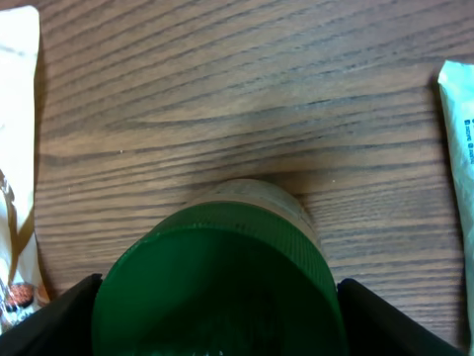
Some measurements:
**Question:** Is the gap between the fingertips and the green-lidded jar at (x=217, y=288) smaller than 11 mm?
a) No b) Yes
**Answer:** a

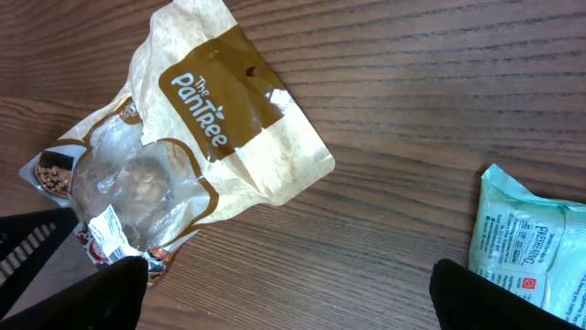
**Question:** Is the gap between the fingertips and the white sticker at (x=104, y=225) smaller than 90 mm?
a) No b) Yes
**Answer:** a

